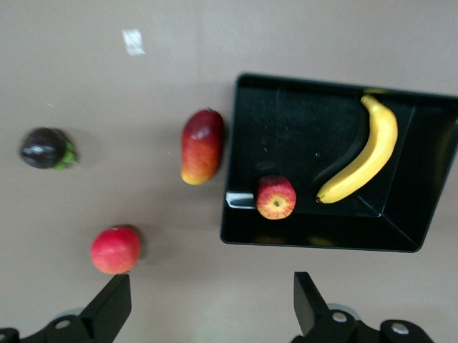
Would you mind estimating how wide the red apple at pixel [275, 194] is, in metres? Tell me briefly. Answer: Probably around 0.063 meters.
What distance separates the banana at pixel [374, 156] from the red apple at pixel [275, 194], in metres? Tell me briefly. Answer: About 0.172 meters, straight-line.
